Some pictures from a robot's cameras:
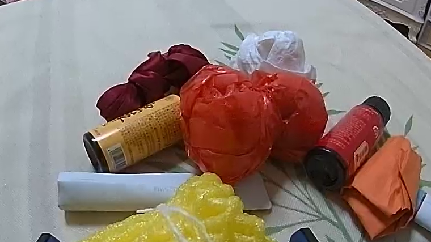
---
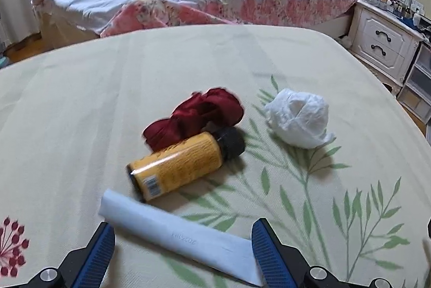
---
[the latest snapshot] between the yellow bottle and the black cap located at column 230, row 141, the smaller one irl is the black cap.
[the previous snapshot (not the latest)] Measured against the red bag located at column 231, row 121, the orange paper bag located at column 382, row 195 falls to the right in the image.
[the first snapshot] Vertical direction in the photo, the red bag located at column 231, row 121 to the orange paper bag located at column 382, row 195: down.
